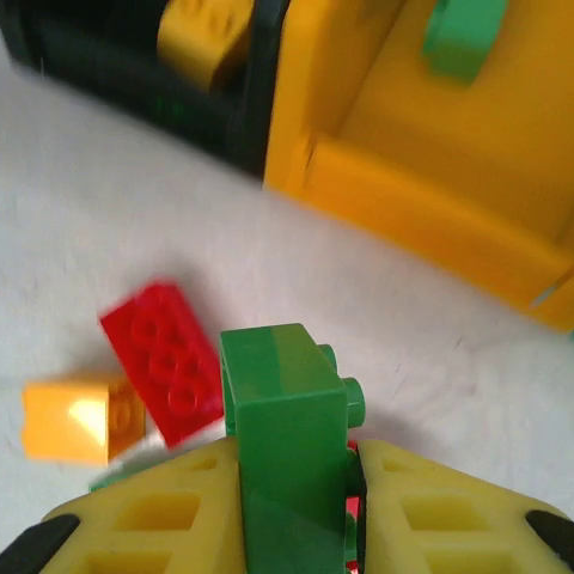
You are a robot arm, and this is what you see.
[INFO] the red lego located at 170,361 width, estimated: 1.4 in
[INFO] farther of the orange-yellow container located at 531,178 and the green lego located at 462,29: the orange-yellow container
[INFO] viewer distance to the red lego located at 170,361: 7.7 in
